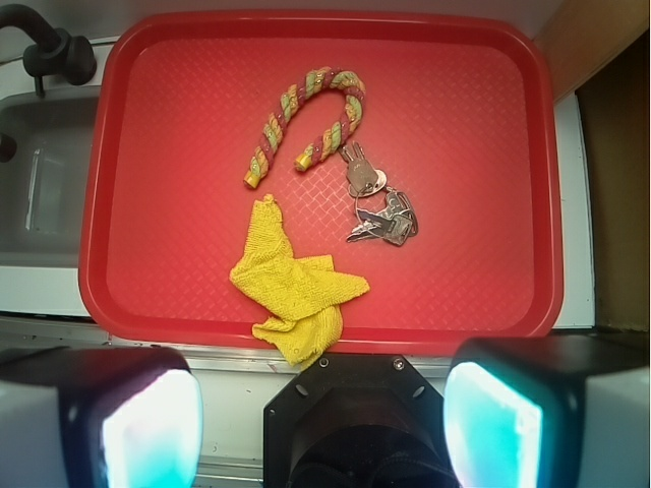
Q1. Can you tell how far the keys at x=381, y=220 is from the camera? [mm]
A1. The keys at x=381, y=220 is at a depth of 305 mm.

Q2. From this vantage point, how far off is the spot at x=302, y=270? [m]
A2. The range from the camera to the spot at x=302, y=270 is 0.289 m.

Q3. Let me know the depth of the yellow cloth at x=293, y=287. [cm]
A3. The depth of the yellow cloth at x=293, y=287 is 28.6 cm.

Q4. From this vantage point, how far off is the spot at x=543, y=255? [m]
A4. Along the camera's viewing axis, the spot at x=543, y=255 is 0.291 m out.

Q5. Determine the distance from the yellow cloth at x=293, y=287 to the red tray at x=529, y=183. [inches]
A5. The yellow cloth at x=293, y=287 and the red tray at x=529, y=183 sit about 9.5 in from each other.

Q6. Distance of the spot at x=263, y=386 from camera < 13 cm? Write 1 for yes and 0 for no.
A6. 0

